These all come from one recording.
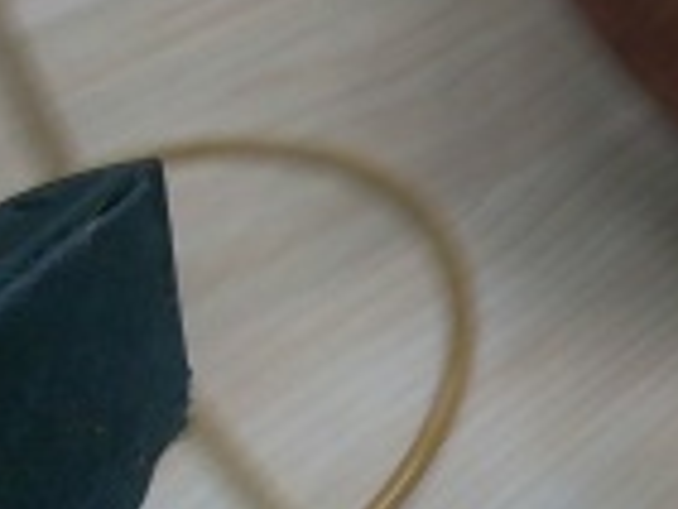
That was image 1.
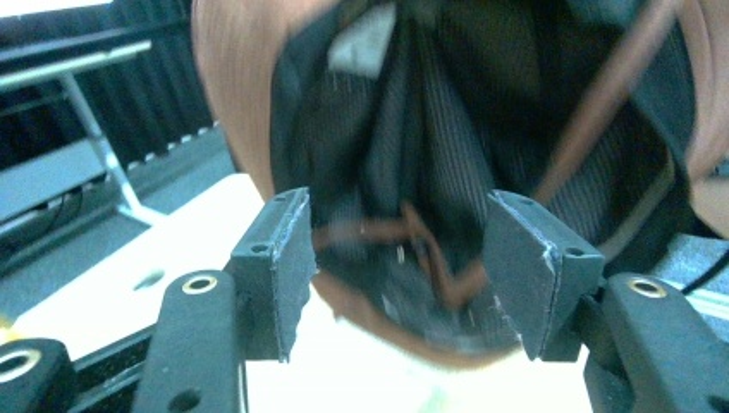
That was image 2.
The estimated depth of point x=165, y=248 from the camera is 512 mm.
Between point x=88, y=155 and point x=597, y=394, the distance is 1935 mm.
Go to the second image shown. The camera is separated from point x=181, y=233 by 538 mm.
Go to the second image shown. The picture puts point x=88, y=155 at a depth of 1560 mm.
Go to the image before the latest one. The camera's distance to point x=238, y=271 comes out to 302 mm.
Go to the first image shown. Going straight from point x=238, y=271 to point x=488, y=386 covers 82 mm.
